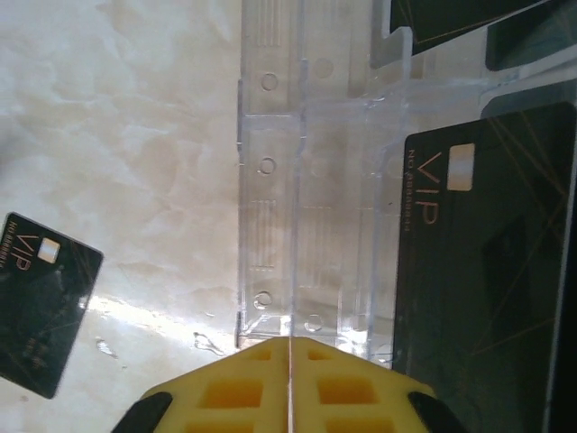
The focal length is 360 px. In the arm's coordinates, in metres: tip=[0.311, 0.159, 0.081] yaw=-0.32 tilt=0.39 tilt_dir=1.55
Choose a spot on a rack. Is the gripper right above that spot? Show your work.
Rack: pixel (297, 225)
Where the gripper would land: (307, 285)
Gap right in the picture ≈ -0.005 m
Gap up in the picture ≈ 0.028 m
Picture right, in the arm's axes = (cos(yaw), sin(yaw)) = (cos(-0.32), sin(-0.32)) = (0.949, -0.315)
Picture up, in the arm's axes = (-sin(yaw), cos(yaw)) = (0.315, 0.949)
Move = gap right * picture right + gap up * picture up = -0.005 * (0.949, -0.315) + 0.028 * (0.315, 0.949) = (0.004, 0.028) m
New position = tip + move = (0.311, 0.159) + (0.004, 0.028) = (0.315, 0.187) m
Length of the move = sqrt(0.004^2 + 0.028^2) = 0.028 m
Lined up (within 0.02 m)? 0.028 >= 0.02, so no
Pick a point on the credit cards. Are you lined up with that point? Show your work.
Credit cards: pixel (40, 302)
Where the gripper would land: (307, 285)
Gap right in the picture ≈ -0.137 m
Gap up in the picture ≈ -0.013 m
Picture right, in the arm's axes = (cos(yaw), sin(yaw)) = (cos(-0.32), sin(-0.32)) = (0.949, -0.315)
Picture up, in the arm's axes = (-sin(yaw), cos(yaw)) = (0.315, 0.949)
Move = gap right * picture right + gap up * picture up = -0.137 * (0.949, -0.315) + (-0.013) * (0.315, 0.949) = (-0.134, 0.031) m
New position = tip + move = (0.311, 0.159) + (-0.134, 0.031) = (0.177, 0.190) m
Length of the move = sqrt((-0.134)^2 + 0.031^2) = 0.138 m
Lined up (within 0.02 m)? 0.138 >= 0.02, so no
